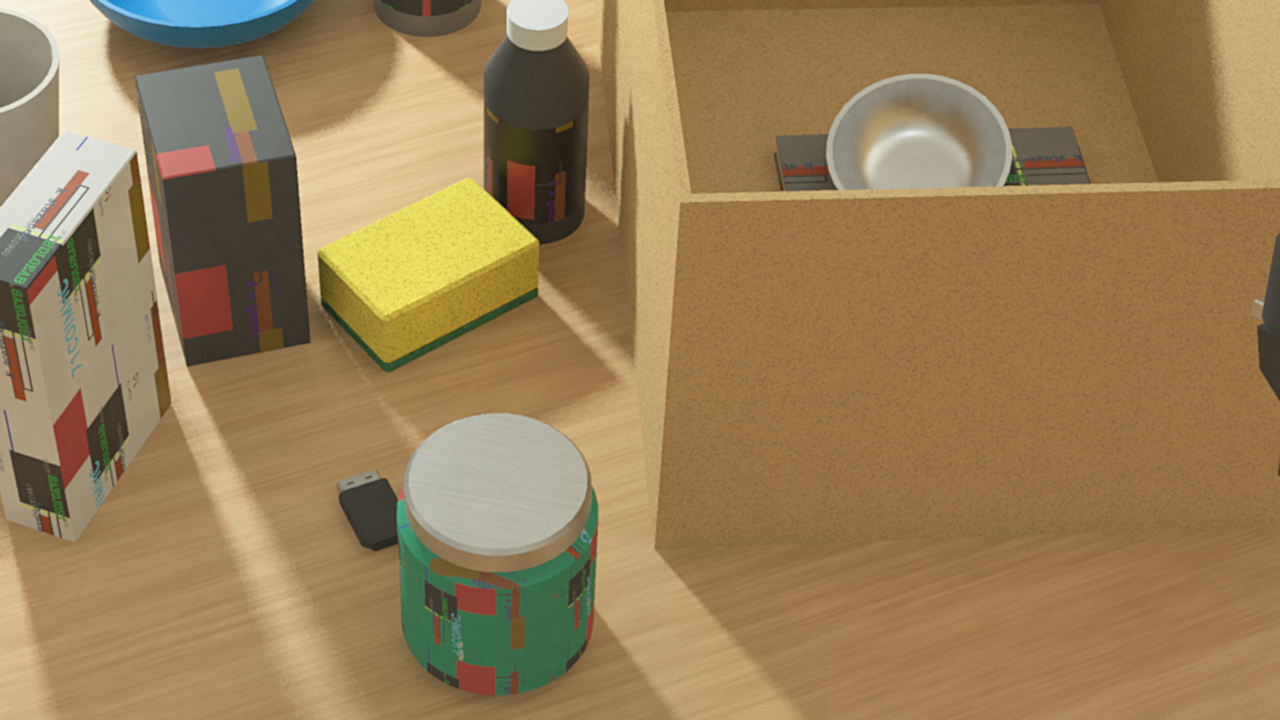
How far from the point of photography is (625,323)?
4.153ft

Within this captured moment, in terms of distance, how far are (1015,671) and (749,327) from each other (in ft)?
0.679

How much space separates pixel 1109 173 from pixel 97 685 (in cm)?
60.9

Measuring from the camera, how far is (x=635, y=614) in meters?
1.138

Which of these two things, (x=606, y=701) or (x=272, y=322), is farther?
(x=272, y=322)

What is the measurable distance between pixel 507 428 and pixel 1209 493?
13.31 inches

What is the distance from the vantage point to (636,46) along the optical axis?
1180 mm

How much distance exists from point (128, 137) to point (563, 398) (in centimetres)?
30.1

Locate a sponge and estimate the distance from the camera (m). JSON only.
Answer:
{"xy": [428, 274], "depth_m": 1.228}

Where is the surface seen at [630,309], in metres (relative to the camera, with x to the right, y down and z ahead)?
(-0.005, -0.025, 1.257)

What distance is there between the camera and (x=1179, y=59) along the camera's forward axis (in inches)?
51.54

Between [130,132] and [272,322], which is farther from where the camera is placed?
[130,132]

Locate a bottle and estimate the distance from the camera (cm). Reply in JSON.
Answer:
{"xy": [537, 121], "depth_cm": 124.1}

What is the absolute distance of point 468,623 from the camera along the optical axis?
41.76 inches

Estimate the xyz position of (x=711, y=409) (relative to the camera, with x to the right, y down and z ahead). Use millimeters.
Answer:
(31, 22, 1097)

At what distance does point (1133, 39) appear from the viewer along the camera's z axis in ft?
4.565

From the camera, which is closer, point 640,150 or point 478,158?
point 640,150

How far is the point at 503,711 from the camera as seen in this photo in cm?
109.7

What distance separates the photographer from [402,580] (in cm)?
108.4
